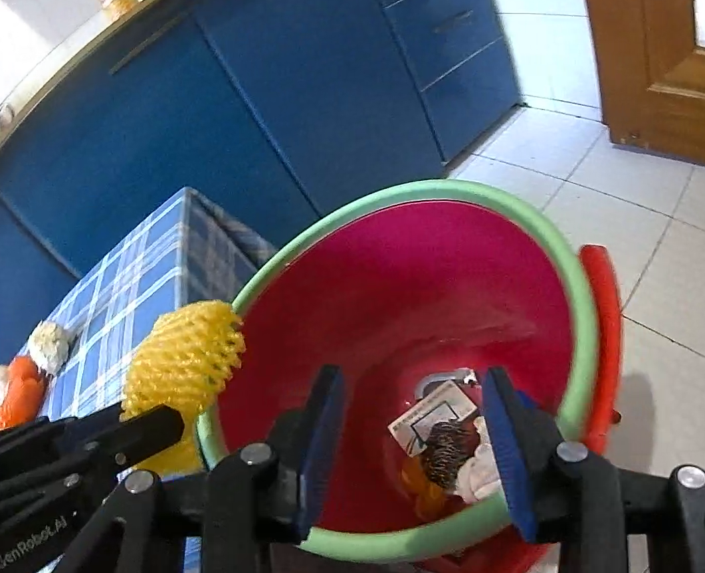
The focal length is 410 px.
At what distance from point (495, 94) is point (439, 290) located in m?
0.994

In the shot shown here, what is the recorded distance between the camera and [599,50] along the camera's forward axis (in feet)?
2.276

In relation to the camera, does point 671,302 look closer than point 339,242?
No

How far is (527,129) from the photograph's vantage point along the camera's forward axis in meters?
1.091

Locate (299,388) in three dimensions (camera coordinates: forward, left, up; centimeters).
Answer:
(33.2, 4.6, -8.5)

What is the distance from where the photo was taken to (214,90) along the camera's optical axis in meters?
0.665

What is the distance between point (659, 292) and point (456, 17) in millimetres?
835

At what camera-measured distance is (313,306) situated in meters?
0.337

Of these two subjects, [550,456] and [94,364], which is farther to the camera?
[94,364]

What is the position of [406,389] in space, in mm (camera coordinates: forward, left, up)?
(450, -59, -118)

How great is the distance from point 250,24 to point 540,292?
2.320 feet

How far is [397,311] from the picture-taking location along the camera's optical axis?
37.1 cm

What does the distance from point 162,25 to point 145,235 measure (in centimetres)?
40.9

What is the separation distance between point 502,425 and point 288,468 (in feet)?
0.170

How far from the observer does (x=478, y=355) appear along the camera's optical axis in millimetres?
404

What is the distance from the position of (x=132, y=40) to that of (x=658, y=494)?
799mm

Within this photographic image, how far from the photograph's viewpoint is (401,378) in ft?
1.468

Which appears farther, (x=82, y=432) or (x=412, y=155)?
(x=412, y=155)

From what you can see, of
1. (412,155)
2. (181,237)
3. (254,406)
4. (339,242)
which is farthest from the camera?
(412,155)

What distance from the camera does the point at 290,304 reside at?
0.323 meters

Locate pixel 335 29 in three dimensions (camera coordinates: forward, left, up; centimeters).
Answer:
(73.1, 5.5, 53.1)

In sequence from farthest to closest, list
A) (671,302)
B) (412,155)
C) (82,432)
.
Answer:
(412,155)
(671,302)
(82,432)

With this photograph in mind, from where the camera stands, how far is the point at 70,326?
41.6cm
